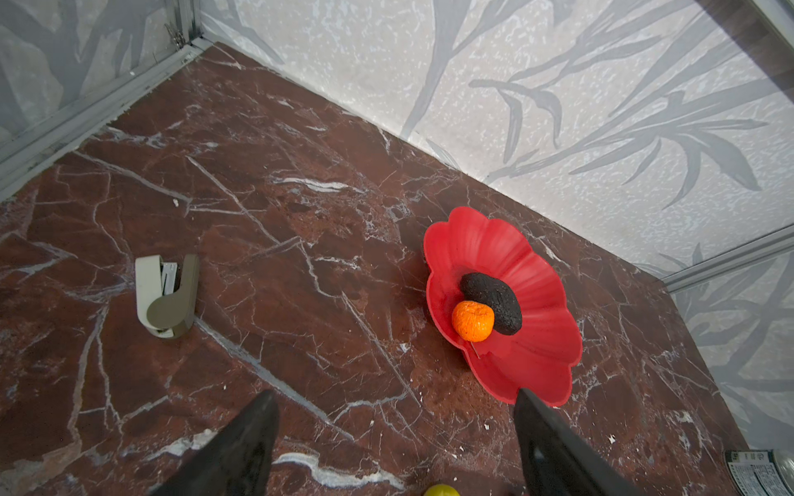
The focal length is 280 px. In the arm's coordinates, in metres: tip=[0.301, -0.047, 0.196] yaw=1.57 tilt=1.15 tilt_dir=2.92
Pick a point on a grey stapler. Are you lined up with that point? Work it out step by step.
Grey stapler: pixel (166, 296)
Where the gripper would land if it went straight down: (291, 444)
Offset right in the picture ≈ -0.119 m
Offset up in the picture ≈ 0.089 m
Picture right, in the arm's axes = (cos(yaw), sin(yaw)) = (cos(1.57), sin(1.57)) = (0.001, 1.000)
Picture up, in the arm's axes = (-sin(yaw), cos(yaw)) = (-1.000, 0.001)
Move = offset right × picture right + offset up × picture up = -0.119 × (0.001, 1.000) + 0.089 × (-1.000, 0.001) = (-0.089, -0.119) m
Goal = tip + move = (0.301, -0.047) + (-0.089, -0.119) = (0.212, -0.166) m
Length of the move = √((-0.089)² + (-0.119)²) = 0.149 m
Lined up (within 0.02 m)? 0.149 ≥ 0.02, so no
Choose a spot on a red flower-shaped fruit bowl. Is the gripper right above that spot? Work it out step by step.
Red flower-shaped fruit bowl: pixel (481, 240)
Where the gripper would land if it went straight down: (291, 444)
Offset right in the picture ≈ 0.231 m
Offset up in the picture ≈ 0.250 m
Picture right, in the arm's axes = (cos(yaw), sin(yaw)) = (cos(1.57), sin(1.57)) = (0.001, 1.000)
Picture up, in the arm's axes = (-sin(yaw), cos(yaw)) = (-1.000, 0.001)
Move = offset right × picture right + offset up × picture up = 0.231 × (0.001, 1.000) + 0.250 × (-1.000, 0.001) = (-0.250, 0.231) m
Goal = tip + move = (0.301, -0.047) + (-0.250, 0.231) = (0.051, 0.184) m
Length of the move = √((-0.250)² + 0.231²) = 0.340 m
Lined up (within 0.02 m)? 0.340 ≥ 0.02, so no
